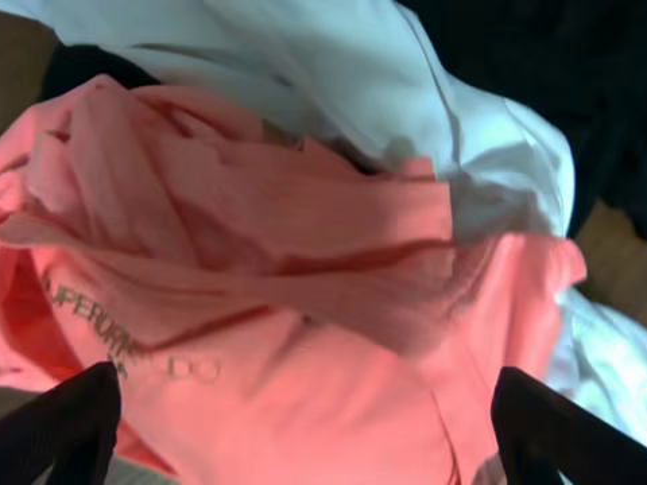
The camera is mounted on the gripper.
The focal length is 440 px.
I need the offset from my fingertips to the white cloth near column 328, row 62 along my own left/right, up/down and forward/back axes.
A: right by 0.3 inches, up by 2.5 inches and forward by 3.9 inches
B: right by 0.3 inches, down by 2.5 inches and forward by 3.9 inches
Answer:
A
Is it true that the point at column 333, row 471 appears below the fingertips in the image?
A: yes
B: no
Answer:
A
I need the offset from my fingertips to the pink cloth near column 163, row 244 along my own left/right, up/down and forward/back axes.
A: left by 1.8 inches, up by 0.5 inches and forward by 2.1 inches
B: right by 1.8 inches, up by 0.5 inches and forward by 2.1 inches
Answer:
A
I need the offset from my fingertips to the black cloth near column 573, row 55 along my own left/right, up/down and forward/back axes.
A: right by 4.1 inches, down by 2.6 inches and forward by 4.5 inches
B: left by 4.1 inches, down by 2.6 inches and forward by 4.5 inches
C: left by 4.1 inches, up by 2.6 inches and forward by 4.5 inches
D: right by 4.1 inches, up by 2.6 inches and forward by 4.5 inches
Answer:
D
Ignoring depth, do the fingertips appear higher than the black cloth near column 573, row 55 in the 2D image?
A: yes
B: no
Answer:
B
